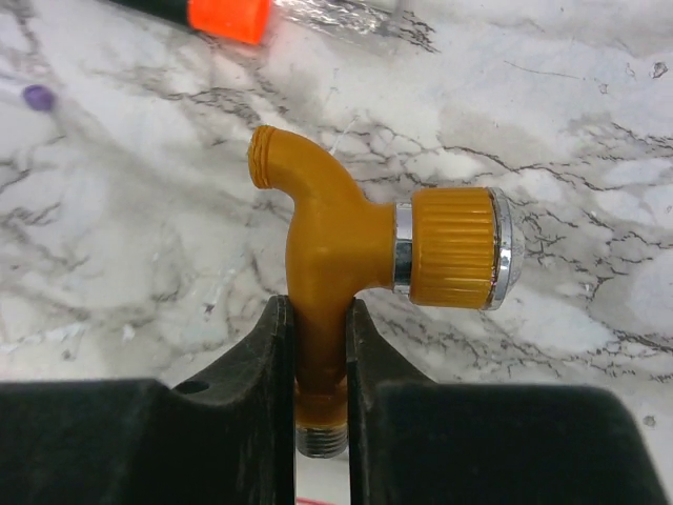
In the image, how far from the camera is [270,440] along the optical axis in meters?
0.072

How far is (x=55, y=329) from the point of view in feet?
0.719

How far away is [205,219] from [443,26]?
0.488ft

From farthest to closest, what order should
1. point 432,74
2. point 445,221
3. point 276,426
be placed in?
point 432,74 → point 445,221 → point 276,426

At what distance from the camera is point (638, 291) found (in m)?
0.195

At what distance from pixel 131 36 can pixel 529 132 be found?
20.2 cm

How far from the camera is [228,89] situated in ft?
0.669

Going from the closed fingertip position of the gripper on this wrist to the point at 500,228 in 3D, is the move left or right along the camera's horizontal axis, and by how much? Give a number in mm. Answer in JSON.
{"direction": "right", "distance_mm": 49}

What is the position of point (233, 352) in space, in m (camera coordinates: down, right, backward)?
(0.022, -0.024, -0.094)

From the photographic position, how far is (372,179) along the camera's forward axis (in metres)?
0.201

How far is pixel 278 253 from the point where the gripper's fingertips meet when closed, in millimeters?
66

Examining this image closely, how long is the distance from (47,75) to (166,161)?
7.8 cm

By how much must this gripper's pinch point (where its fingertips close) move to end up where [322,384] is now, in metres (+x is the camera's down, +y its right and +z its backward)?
(0.021, 0.000, 0.021)

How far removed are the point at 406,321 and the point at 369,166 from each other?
7.8 cm

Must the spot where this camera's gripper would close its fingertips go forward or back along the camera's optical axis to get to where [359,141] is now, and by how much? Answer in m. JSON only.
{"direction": "forward", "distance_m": 0.051}

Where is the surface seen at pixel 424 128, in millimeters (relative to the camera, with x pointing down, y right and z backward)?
(-61, 41, -198)

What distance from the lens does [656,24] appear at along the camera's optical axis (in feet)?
0.613

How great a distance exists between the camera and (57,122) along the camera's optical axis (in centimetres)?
21.2

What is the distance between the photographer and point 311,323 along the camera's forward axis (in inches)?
4.93

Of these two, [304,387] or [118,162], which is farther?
[118,162]

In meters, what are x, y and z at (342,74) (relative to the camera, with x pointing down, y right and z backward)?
(-0.088, 0.001, -0.199)

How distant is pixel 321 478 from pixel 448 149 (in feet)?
0.583

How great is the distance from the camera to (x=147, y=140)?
0.685 feet

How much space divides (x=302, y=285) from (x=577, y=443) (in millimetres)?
99

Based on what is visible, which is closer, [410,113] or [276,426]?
[276,426]

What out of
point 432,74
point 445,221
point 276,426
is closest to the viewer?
point 276,426

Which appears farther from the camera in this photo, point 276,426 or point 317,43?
point 317,43
